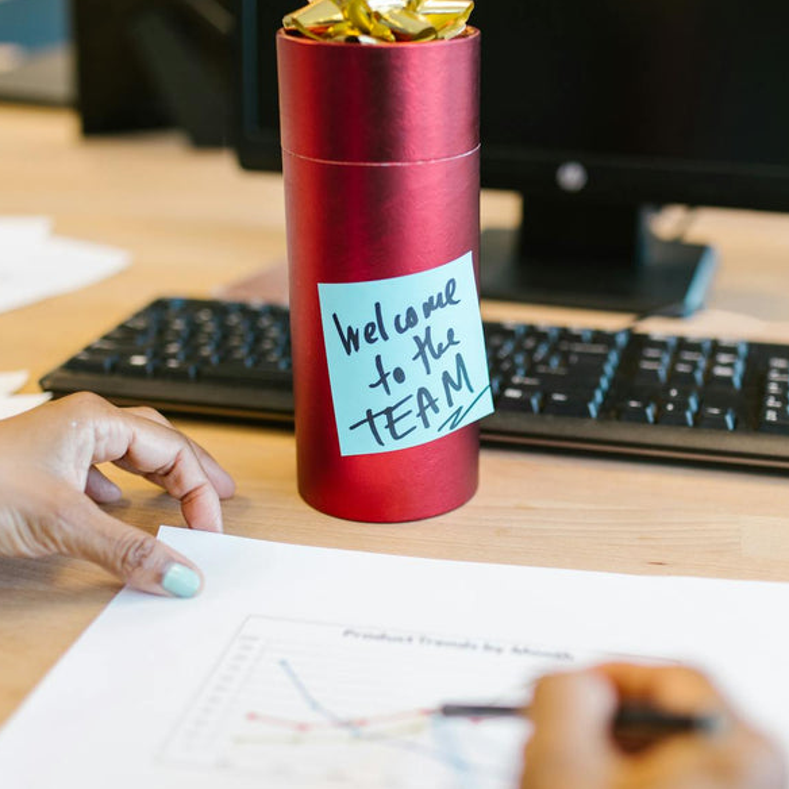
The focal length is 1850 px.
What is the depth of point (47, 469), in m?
0.773
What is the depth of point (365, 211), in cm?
77.3
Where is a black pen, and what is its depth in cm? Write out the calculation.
Pixel: (619, 726)
Edges: (439, 709), (724, 726)
Span in pixels = √((724 − 439)² + (726 − 709)²) = 286 px
Actual span ≈ 9.3 cm
Distance from the camera = focal length × actual span ÷ span in pixels = 1850 × 9.3 ÷ 286 = 60.2 cm
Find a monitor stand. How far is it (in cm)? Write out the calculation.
Pixel: (595, 260)
Edges: (481, 246), (711, 273)
Span in pixels = √((711 − 481)² + (273 − 246)²) = 232 px
Actual span ≈ 14.5 cm
Distance from the camera = focal length × actual span ÷ span in pixels = 1850 × 14.5 ÷ 232 = 115.6 cm
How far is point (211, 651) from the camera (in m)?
0.727
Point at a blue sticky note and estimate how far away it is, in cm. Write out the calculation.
Pixel: (404, 358)
Edges: (372, 453), (439, 265)
Span in pixels = √((439 − 372)² + (453 − 265)²) = 200 px
Actual span ≈ 8.5 cm
Distance from the camera = focal length × actual span ÷ span in pixels = 1850 × 8.5 ÷ 200 = 78.6 cm
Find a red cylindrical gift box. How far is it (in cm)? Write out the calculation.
Pixel: (369, 233)
Edges: (369, 519), (377, 45)
Span in pixels = √((377 − 369)² + (519 − 45)²) = 474 px
Actual span ≈ 19.9 cm
Distance from the camera = focal length × actual span ÷ span in pixels = 1850 × 19.9 ÷ 474 = 77.7 cm
